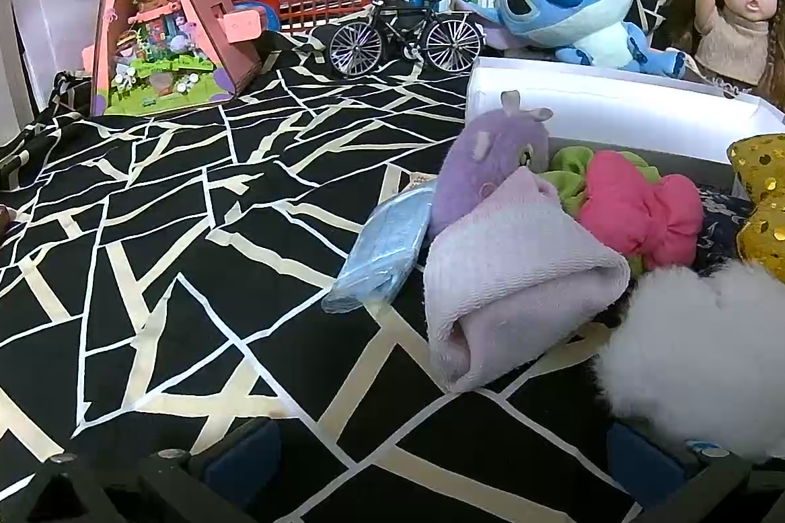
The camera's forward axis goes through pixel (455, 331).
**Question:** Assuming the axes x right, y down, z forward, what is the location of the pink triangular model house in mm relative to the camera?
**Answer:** (-288, -299, 398)

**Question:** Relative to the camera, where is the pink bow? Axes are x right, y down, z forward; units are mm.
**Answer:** (72, -34, 178)

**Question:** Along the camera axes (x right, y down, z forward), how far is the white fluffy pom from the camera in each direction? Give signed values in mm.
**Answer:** (83, 15, 140)

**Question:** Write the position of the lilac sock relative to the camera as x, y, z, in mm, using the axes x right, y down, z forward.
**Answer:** (22, -6, 151)

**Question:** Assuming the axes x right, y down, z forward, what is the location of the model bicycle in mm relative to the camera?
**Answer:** (-48, -304, 510)

